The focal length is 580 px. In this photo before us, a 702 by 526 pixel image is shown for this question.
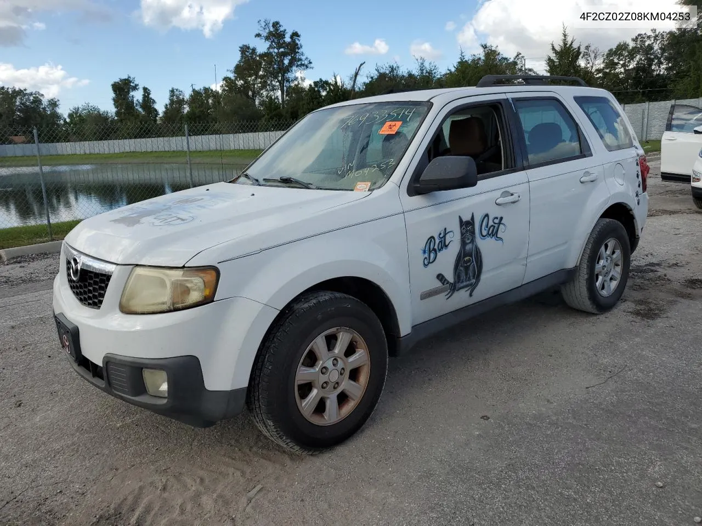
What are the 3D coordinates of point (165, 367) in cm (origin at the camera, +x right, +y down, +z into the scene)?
(-80, 45, 249)

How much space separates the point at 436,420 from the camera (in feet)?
10.8

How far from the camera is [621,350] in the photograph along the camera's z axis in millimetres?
4176

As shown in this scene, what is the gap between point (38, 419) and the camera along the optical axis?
3488 millimetres

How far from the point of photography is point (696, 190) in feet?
29.8

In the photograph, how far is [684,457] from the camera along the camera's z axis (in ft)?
9.36

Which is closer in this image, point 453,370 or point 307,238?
point 307,238

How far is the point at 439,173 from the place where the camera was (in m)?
3.18

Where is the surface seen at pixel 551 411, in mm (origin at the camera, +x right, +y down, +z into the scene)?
(1163, 861, 3352)

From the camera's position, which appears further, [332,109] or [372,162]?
[332,109]

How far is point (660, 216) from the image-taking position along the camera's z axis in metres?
9.17

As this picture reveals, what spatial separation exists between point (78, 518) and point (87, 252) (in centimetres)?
124

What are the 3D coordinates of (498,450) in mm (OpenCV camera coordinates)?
(761, 967, 2973)

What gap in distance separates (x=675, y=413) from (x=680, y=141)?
27.2ft

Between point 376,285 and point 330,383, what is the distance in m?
0.58

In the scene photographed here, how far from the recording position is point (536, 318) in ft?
16.2

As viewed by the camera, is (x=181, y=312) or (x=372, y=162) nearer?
(x=181, y=312)

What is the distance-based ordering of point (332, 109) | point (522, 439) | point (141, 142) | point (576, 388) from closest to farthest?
point (522, 439) < point (576, 388) < point (332, 109) < point (141, 142)

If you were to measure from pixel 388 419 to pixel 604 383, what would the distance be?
4.77ft

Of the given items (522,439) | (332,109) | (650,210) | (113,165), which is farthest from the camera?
(113,165)

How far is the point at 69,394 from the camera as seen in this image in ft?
12.5

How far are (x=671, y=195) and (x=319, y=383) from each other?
35.2 ft

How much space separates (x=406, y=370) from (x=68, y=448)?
2134 millimetres
